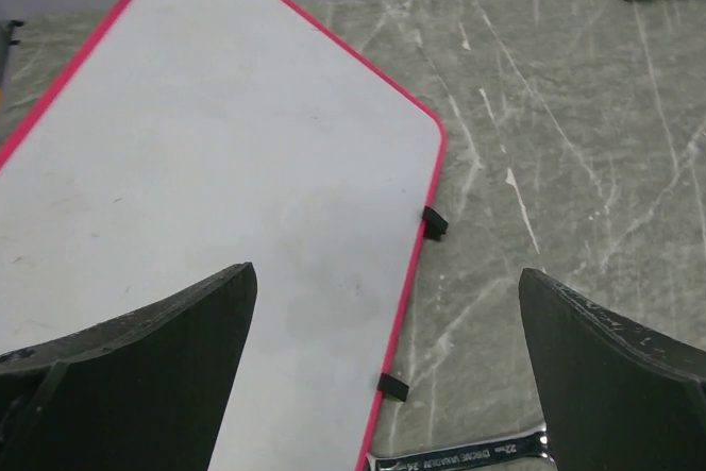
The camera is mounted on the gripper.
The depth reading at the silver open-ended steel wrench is thirty-seven centimetres.
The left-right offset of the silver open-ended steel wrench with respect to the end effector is ten centimetres to the right.
